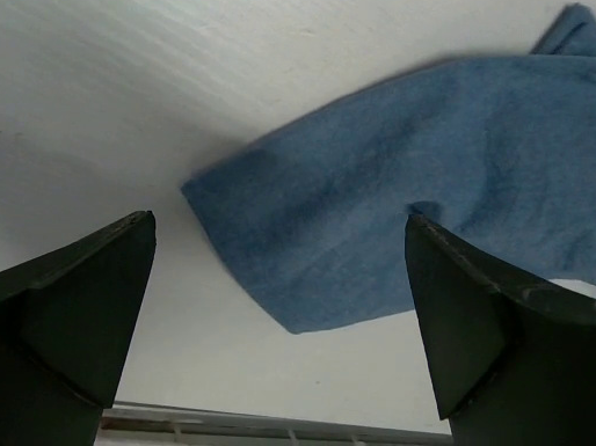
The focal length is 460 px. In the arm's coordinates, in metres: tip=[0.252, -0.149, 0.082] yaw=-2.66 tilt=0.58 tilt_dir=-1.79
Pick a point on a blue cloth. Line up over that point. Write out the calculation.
Blue cloth: at (538, 155)
Spot straight below the gripper: (223, 145)
Offset right in the image ≈ 0.179 m
Offset up in the image ≈ -0.026 m
Image right, in the arm's axes = (cos(yaw), sin(yaw)) = (cos(-2.66), sin(-2.66)) = (-0.886, -0.463)
Image up, in the arm's axes = (-sin(yaw), cos(yaw)) = (0.463, -0.886)
Move = offset right × image right + offset up × image up = 0.179 × (-0.886, -0.463) + (-0.026) × (0.463, -0.886) = (-0.171, -0.060) m
Goal = tip + move = (0.252, -0.149) + (-0.171, -0.060) = (0.081, -0.209) m
Distance to move = √((-0.171)² + (-0.060)²) = 0.181 m
Lined up before the move (within 0.02 m)? 0.181 ≥ 0.02, so no
